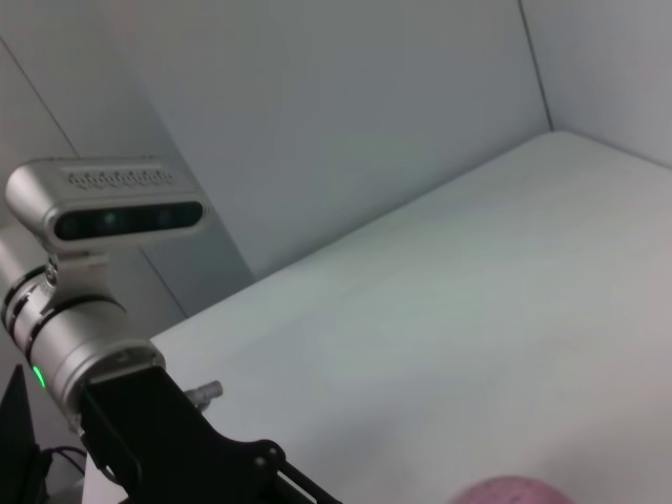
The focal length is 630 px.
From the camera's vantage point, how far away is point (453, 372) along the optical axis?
18.60 inches

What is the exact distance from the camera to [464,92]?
2.323 feet

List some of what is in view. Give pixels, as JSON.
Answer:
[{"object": "peach", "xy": [516, 491]}]

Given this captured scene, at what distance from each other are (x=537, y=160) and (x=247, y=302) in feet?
1.152

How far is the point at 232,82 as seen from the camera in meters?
0.639

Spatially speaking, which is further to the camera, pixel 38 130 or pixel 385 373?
pixel 38 130

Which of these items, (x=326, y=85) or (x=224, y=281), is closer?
(x=326, y=85)

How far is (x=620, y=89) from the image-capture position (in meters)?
0.591

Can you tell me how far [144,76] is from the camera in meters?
0.618

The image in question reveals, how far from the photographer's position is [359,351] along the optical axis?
21.27 inches

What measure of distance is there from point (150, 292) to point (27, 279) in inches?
28.74

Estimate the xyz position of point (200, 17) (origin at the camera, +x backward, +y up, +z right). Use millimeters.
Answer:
(-609, 225, -136)

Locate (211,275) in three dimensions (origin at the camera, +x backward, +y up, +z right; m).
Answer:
(-1.060, -0.037, -0.219)

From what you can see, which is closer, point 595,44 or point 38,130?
point 595,44

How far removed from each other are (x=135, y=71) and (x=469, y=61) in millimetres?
348

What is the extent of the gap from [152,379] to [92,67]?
864 millimetres

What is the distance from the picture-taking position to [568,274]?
0.510 m

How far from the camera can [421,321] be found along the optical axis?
21.19 inches
